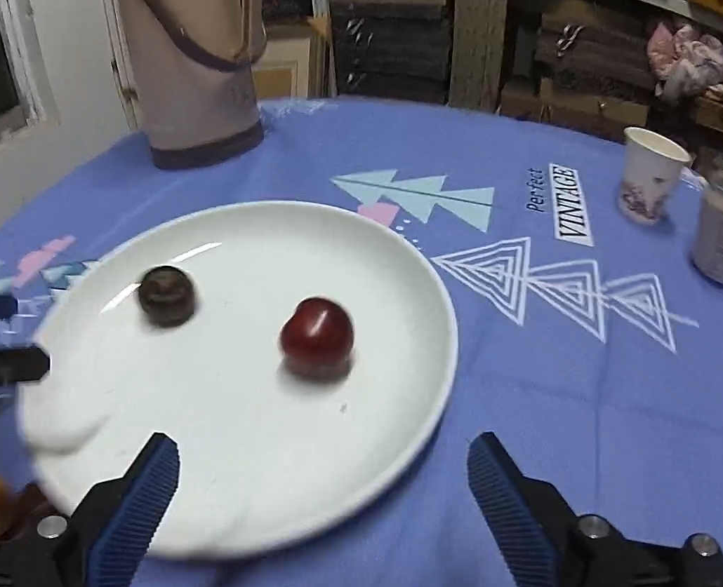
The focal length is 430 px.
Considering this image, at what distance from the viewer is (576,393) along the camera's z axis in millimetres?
225

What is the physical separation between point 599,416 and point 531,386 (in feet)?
0.150

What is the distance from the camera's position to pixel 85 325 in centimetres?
25.2

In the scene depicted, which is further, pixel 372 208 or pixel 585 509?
pixel 372 208

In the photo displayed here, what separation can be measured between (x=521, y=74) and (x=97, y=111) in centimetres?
152.9

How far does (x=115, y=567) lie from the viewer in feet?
0.205

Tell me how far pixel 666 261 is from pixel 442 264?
22.0cm

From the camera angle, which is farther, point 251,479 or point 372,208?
point 372,208

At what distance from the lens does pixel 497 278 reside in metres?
0.306

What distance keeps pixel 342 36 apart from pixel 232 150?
101.9 cm

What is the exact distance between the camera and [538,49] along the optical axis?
1.059 m

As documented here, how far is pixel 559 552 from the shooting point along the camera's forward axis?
6.5 centimetres

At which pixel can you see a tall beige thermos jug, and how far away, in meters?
(195, 41), 0.381 meters

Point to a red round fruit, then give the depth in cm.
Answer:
[317,339], 21.1 cm

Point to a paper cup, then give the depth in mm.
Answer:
(648, 184), 345 mm

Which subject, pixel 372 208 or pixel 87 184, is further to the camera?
pixel 87 184

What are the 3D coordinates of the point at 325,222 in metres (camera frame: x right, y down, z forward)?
(-0.026, -0.052, 0.309)

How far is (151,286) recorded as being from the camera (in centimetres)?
25.8

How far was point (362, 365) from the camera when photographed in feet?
0.774

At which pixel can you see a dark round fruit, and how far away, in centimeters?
(167, 294), 25.7 centimeters

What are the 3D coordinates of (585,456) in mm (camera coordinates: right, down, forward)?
(120, 82, 194)

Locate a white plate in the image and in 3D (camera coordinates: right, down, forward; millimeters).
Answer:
(258,419), at (-53, 65, 212)
